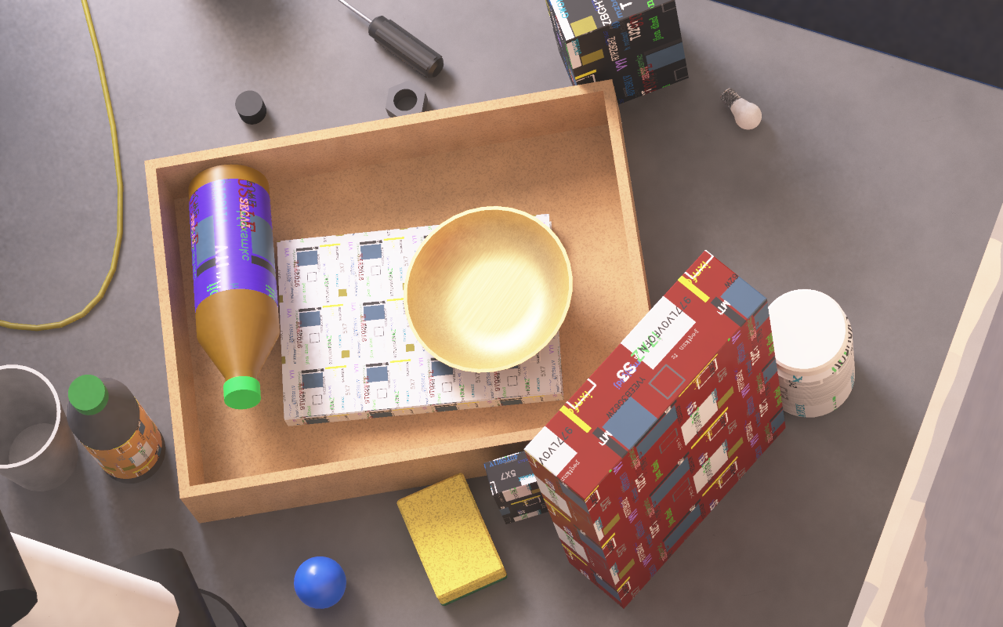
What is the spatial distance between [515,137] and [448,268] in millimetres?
137

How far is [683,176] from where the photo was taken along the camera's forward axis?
9.277 feet

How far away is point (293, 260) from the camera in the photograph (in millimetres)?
2823

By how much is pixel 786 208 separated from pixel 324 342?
40.5 cm

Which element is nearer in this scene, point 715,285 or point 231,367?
point 715,285

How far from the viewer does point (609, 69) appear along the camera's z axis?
2.784m

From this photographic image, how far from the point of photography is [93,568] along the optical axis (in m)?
2.463

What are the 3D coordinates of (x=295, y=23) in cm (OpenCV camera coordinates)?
(-18.0, -25.3, 292.0)

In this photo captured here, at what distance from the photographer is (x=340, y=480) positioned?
8.924 ft

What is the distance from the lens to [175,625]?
2.582 meters

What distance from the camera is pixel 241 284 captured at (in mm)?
2740

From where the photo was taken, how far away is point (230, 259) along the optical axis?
2754mm

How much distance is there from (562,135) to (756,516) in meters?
0.377

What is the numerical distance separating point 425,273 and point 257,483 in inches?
9.22

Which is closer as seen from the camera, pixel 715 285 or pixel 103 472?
pixel 715 285

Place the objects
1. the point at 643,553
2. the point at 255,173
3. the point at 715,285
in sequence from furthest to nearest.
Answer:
the point at 255,173 → the point at 643,553 → the point at 715,285

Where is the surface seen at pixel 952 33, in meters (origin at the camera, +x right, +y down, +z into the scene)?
(0.474, -0.295, 3.506)
